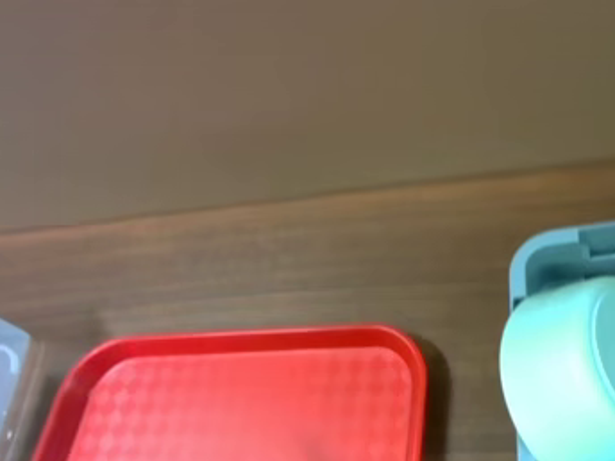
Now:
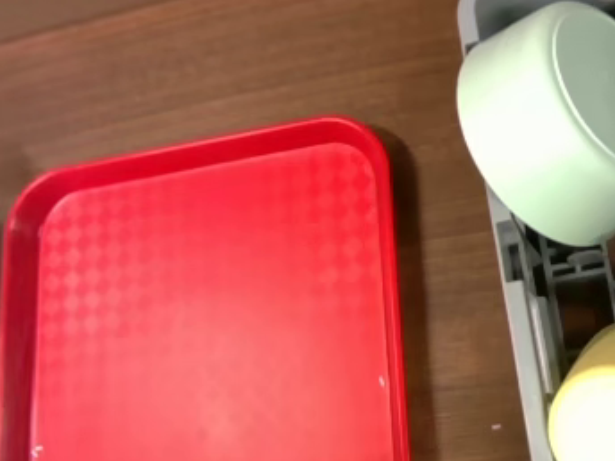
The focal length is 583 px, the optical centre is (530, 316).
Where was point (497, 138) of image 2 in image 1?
[533, 394]
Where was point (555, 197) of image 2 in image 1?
[580, 454]
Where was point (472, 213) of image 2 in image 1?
[499, 432]
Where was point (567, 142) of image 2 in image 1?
[597, 409]
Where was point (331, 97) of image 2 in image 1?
[384, 304]
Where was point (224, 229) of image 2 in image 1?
[261, 414]
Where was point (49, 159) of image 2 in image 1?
[119, 325]
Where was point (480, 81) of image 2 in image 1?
[523, 339]
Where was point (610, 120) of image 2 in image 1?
out of view
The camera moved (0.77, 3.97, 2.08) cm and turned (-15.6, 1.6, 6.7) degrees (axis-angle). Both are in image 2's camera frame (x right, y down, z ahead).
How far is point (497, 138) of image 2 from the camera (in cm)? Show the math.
Match in image 1: (533, 394)
Lens distortion: small
Without the rotation = (533, 394) rotated by (15.6, -1.6, -6.7) degrees = (516, 235)
Disparity in y = 235 - 138 = 97 px
Pixels from centre = 235 - 316 = -81 px
Depth = (focal length · move down - pixels from centre · move ahead) / disparity = (583 · 3.97 - (-81) · 2.08) / 97 = (2314.51 - (-168.48)) / 97 = 2482.99 / 97 = 25.6 cm
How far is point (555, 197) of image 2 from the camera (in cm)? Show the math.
Match in image 1: (580, 454)
Lens distortion: small
Without the rotation = (580, 454) rotated by (15.6, -1.6, -6.7) degrees = (569, 287)
Disparity in y = 287 - 197 = 90 px
Pixels from centre = 287 - 316 = -29 px
Depth = (focal length · move down - pixels from centre · move ahead) / disparity = (583 · 3.97 - (-29) · 2.08) / 90 = (2314.51 - (-60.32)) / 90 = 2374.83 / 90 = 26.4 cm
